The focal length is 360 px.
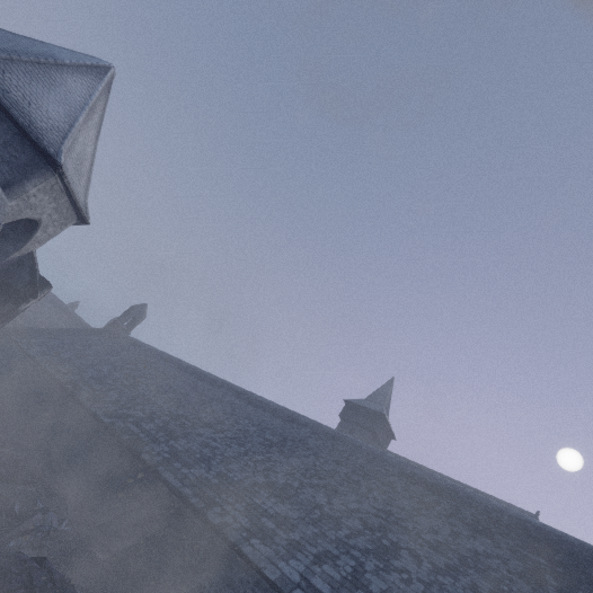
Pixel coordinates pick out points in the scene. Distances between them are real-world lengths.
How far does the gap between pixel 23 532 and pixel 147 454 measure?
5119mm

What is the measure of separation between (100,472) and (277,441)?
743 centimetres

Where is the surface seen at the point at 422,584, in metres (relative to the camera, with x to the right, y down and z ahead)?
(3.40, 7.77, 9.10)

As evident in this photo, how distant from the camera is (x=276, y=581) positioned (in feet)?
29.1

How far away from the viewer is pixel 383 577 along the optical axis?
30.3 feet

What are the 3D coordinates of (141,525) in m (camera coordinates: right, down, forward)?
(-5.19, 7.79, 12.10)

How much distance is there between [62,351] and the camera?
28.8 meters

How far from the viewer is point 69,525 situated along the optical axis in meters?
12.4

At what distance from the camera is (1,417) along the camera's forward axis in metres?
18.0

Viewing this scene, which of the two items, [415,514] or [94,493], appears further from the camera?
[94,493]

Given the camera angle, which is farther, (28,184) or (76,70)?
(76,70)

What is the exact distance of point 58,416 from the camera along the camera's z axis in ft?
63.8

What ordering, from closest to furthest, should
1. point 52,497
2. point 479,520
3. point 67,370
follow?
point 479,520 < point 52,497 < point 67,370

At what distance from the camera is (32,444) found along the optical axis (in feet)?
60.9

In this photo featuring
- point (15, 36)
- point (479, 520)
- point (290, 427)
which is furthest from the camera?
point (290, 427)

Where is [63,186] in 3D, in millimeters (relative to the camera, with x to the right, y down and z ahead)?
(-6699, -3125, 11076)

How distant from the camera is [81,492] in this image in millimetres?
14533

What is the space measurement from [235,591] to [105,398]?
14022 mm

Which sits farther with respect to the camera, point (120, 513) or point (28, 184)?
point (120, 513)

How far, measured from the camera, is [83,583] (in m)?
9.01

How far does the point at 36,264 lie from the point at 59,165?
11.4 feet

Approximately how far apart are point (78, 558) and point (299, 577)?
257 inches

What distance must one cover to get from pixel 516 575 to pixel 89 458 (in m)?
16.6
